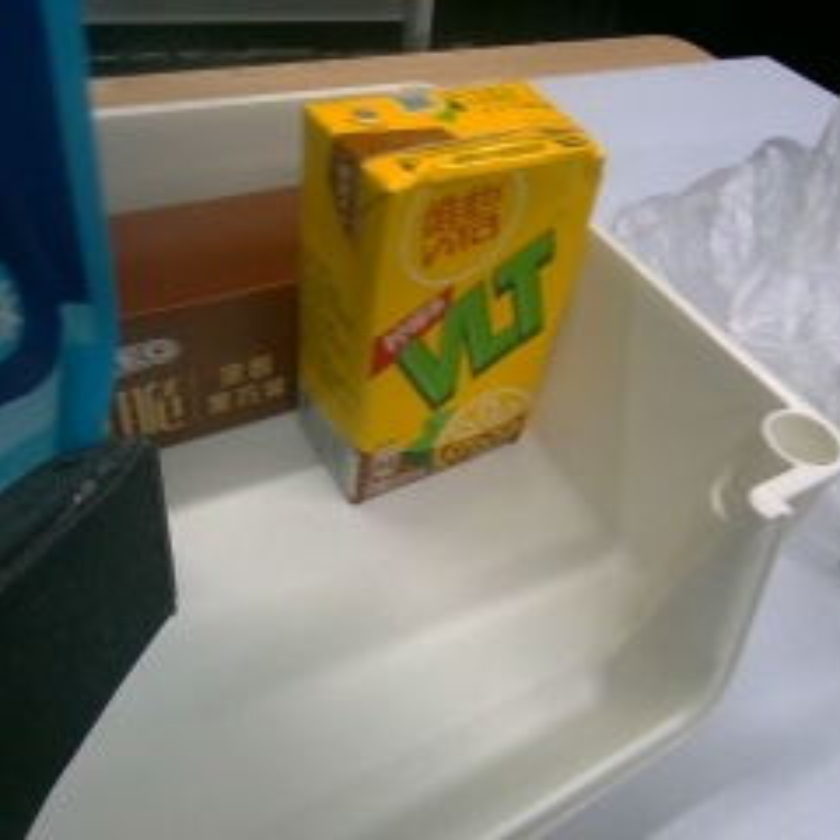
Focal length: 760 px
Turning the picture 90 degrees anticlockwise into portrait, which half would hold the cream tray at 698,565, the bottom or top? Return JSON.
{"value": "top"}

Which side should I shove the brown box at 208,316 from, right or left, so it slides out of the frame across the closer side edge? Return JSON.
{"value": "right"}

